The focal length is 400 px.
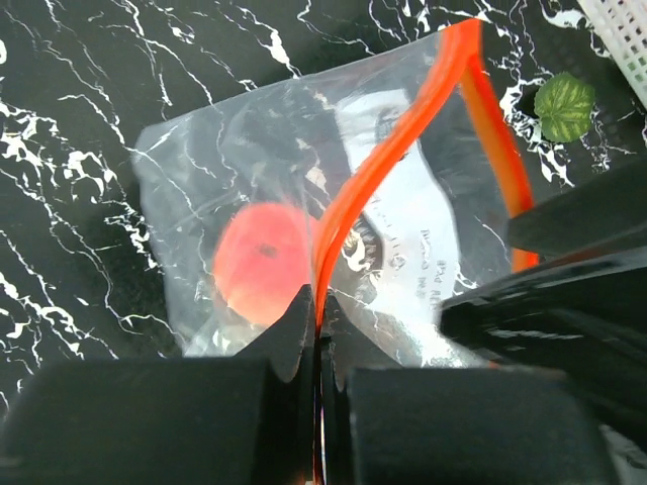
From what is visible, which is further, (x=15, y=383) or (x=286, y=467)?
(x=15, y=383)

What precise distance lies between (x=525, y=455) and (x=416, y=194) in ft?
0.98

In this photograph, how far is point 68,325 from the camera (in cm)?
33.0

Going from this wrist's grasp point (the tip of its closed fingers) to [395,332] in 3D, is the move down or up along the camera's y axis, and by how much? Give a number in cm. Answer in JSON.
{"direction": "down", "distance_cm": 5.0}

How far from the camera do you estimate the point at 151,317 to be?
0.33 metres

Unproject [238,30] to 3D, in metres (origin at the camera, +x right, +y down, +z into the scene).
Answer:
(-0.072, -0.177, 0.322)

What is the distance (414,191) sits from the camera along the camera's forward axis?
0.32m

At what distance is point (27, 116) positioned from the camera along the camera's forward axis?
324 mm

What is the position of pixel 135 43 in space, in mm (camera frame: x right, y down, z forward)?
(-156, -167, 322)

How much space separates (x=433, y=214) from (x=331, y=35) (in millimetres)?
169

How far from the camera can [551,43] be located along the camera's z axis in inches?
12.73

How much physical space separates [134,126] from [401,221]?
233mm

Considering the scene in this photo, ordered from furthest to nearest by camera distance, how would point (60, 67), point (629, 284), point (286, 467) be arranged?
point (60, 67)
point (629, 284)
point (286, 467)

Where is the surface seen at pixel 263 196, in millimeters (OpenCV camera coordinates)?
(-51, -41, 325)

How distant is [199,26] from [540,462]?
14.66 inches

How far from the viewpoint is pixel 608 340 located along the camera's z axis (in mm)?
91

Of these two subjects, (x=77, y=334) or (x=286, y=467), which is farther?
(x=77, y=334)

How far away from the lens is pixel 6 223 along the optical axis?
1.071ft

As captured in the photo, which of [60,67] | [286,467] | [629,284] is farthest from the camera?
[60,67]

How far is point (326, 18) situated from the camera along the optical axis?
0.32 metres

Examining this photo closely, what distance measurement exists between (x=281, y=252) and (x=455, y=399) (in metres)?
0.30

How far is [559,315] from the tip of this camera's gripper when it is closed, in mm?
80

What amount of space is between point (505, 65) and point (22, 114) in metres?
0.40

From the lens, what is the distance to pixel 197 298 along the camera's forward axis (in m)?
0.33

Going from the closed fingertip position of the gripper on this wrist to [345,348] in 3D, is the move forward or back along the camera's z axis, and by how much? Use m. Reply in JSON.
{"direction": "back", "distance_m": 0.062}

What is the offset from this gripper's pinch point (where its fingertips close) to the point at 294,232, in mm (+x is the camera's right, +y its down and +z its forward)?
(-23, -30, 176)

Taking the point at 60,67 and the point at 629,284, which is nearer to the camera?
the point at 629,284
